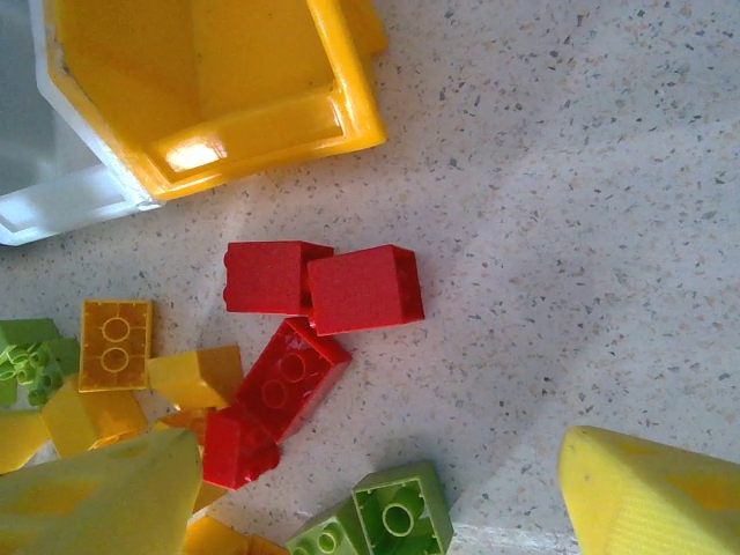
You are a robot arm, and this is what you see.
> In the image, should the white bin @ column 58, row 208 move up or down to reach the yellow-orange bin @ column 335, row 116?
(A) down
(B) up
(B)
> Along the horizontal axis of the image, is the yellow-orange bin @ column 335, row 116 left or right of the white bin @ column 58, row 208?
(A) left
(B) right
(B)
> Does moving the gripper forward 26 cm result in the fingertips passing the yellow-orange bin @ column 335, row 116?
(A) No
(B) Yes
(B)
